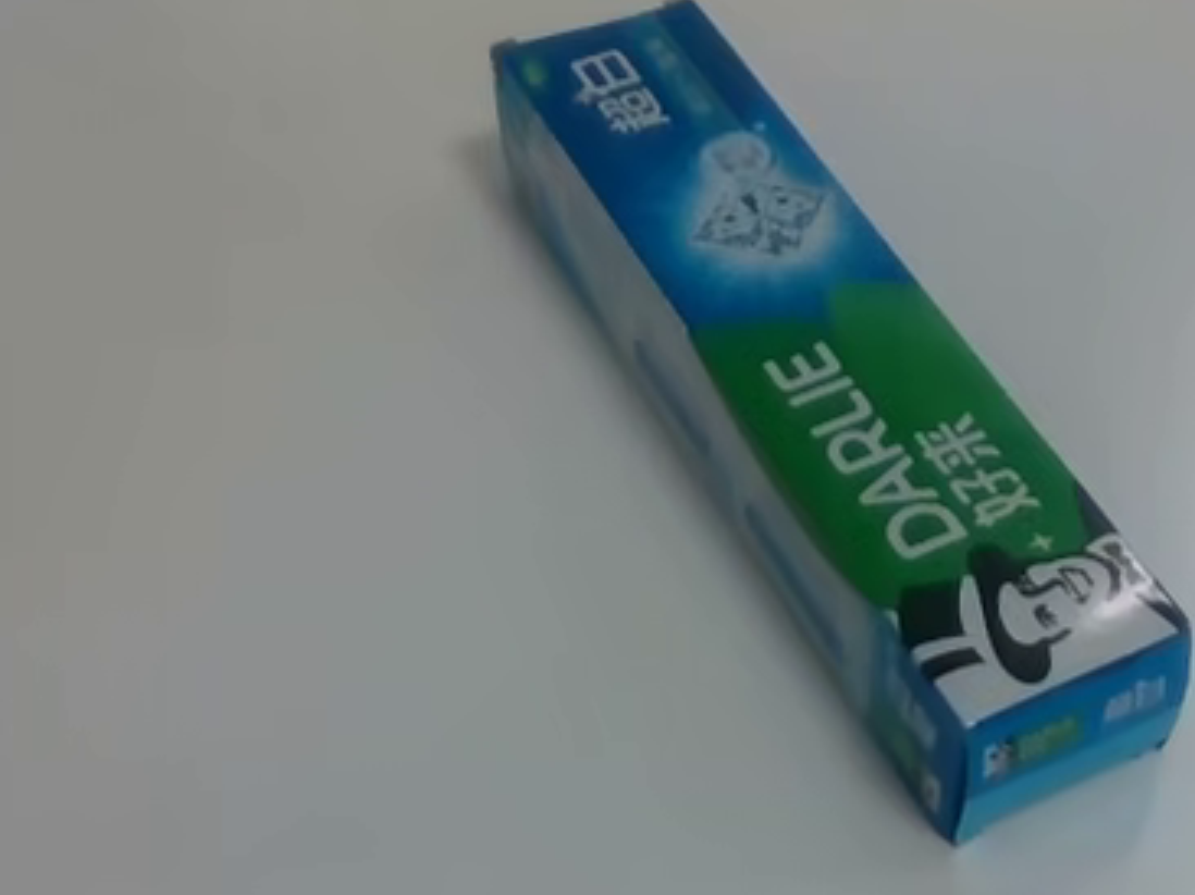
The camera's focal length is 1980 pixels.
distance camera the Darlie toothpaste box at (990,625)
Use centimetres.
Somewhere near 40.5 centimetres.
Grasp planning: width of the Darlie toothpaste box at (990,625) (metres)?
0.067 metres
